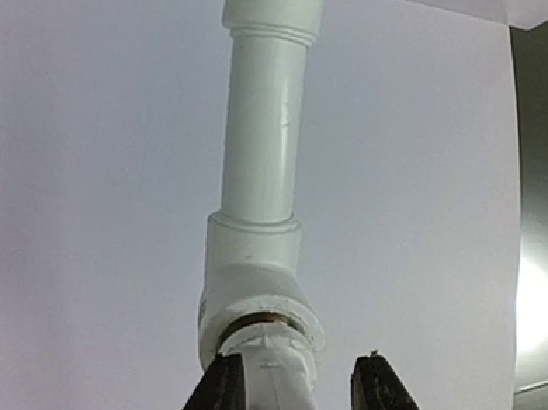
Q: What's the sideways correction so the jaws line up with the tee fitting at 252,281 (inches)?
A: For the tee fitting at 252,281: 0.6 inches to the left.
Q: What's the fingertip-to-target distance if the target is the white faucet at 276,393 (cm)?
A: roughly 1.2 centimeters
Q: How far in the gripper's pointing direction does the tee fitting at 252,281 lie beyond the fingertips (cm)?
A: 4.7 centimeters in the pointing direction.
